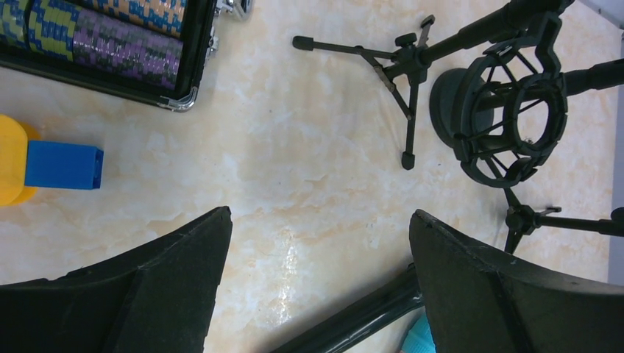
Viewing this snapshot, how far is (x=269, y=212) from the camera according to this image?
0.319 m

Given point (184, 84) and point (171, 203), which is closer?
point (184, 84)

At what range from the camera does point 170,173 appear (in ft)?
0.918

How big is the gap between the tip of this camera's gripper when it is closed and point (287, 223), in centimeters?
18.2

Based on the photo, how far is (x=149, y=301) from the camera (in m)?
0.079

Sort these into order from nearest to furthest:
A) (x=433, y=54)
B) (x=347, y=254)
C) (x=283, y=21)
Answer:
(x=433, y=54) < (x=283, y=21) < (x=347, y=254)

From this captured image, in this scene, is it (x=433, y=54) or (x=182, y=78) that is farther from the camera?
(x=433, y=54)

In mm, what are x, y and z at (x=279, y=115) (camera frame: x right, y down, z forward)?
(-38, -63, 324)

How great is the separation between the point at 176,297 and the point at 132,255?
0.058 feet

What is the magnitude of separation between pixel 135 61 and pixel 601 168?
2.553 ft

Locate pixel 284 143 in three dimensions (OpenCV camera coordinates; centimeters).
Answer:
(-3.4, -3.4, 32.6)

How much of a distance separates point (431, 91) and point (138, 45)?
13.20 inches

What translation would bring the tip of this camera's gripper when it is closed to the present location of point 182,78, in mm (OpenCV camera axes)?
(-106, -97, 99)

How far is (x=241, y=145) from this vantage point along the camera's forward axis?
307 millimetres

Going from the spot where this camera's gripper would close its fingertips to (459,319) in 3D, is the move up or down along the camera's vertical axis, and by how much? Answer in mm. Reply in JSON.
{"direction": "down", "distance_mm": 24}

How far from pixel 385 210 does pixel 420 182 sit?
0.210ft

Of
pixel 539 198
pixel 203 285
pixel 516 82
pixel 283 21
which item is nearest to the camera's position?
pixel 203 285

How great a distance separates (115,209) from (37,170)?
61mm

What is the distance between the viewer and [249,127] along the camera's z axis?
1.020ft

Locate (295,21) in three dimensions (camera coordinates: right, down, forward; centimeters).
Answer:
(-2.3, -16.3, 33.2)

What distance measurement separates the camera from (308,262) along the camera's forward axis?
0.336 m

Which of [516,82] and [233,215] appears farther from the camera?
[233,215]

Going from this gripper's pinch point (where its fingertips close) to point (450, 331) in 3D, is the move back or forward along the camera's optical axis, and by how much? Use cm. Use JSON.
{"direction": "back", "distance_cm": 4.7}

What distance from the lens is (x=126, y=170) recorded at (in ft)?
0.868

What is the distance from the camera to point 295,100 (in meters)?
0.332

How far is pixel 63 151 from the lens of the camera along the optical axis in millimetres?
221

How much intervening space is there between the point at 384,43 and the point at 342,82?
0.265 ft
